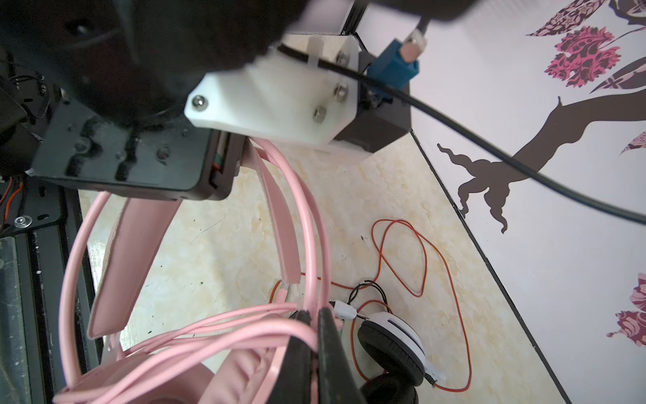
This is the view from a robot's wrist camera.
[request] Give me the range from the camera to the surface at 371,87. A rough figure will do.
[reply] about 4 inches
[request] Could you figure out which of the surface at 516,178 and the surface at 322,376 is farther away?
[reply] the surface at 516,178
[request] So how far away from us is the surface at 525,20 in this picture? A rough figure will do.
[reply] about 17 inches
[request] Compared with the surface at 445,160, is the surface at 571,157 farther from the camera? Return a boolean.
[reply] false
